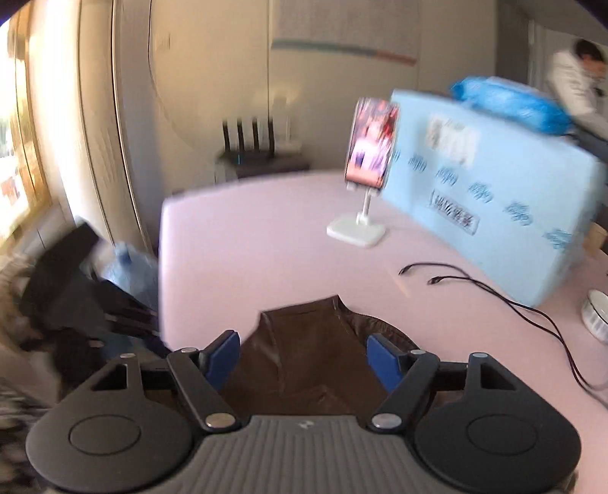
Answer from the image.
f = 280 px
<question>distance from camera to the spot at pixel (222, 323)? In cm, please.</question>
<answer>Roughly 35.6 centimeters.</answer>
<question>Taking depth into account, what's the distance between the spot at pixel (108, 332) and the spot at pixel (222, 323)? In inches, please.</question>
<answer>approx 6.4 inches</answer>
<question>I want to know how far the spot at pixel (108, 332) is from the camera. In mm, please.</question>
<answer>Depth: 211 millimeters.</answer>
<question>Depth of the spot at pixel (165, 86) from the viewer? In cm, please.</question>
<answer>About 117.0 centimeters from the camera.</answer>
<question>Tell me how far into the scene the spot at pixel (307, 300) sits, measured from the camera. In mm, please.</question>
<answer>392 millimeters, roughly.</answer>
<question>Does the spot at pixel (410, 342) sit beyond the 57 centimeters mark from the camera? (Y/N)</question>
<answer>N</answer>
